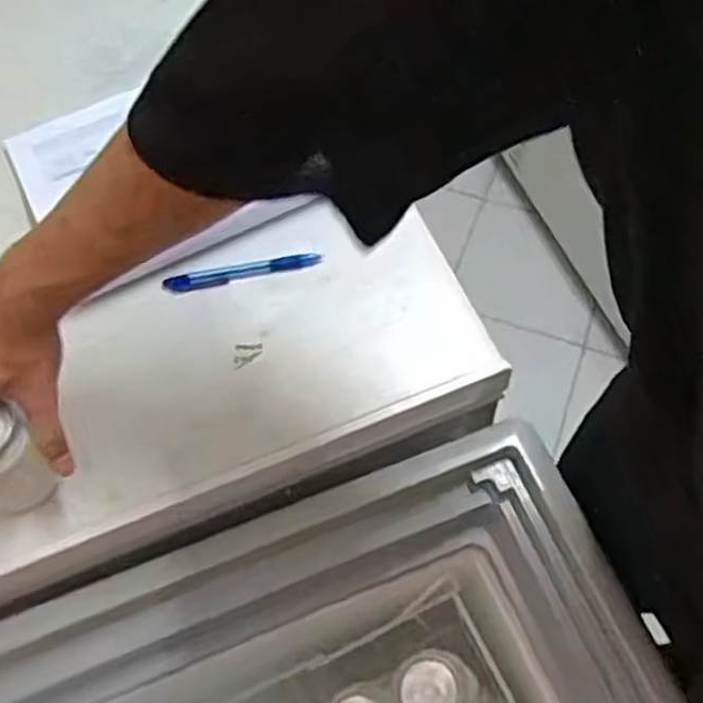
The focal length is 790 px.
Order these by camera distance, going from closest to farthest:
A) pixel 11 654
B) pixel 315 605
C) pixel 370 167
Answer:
pixel 370 167
pixel 11 654
pixel 315 605

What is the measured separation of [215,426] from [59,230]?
224 mm

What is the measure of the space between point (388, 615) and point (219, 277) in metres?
0.349

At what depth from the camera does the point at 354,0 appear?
0.346m

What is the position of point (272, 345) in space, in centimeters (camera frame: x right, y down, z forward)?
(-6.6, -0.6, 67.0)

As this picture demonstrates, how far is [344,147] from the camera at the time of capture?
1.421 ft

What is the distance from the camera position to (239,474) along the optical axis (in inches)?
24.60

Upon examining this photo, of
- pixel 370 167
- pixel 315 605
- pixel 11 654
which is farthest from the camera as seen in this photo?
pixel 315 605

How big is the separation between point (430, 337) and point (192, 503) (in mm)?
229

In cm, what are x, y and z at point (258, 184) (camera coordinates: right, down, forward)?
(-5.5, -9.9, 46.3)

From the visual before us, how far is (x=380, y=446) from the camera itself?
0.678 meters

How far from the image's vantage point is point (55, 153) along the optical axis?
0.771 metres

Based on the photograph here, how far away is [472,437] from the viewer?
2.186 ft

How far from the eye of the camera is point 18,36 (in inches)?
31.88

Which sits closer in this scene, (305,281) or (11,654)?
(11,654)

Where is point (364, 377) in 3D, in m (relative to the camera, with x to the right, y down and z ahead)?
(0.011, 0.020, 0.650)

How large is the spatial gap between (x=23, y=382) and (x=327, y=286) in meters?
0.258

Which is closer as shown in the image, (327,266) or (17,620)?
(17,620)

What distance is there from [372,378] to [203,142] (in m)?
0.270

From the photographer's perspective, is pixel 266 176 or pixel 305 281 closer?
pixel 266 176

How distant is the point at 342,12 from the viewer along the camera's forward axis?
0.352m

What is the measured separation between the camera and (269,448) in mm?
631

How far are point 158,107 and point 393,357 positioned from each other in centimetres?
29.7
